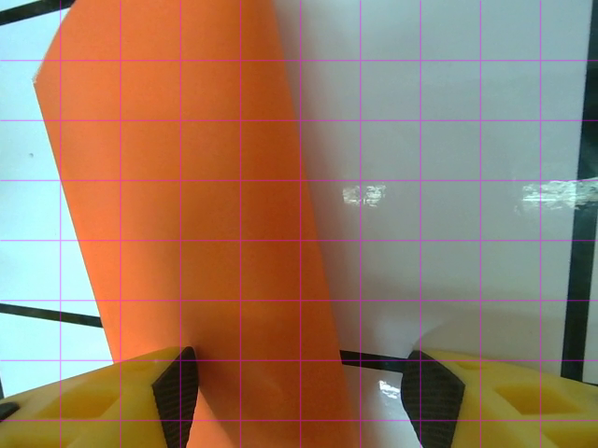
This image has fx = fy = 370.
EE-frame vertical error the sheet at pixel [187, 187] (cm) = up 4.3
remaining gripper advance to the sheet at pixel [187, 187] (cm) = 1.3
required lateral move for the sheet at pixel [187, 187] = left
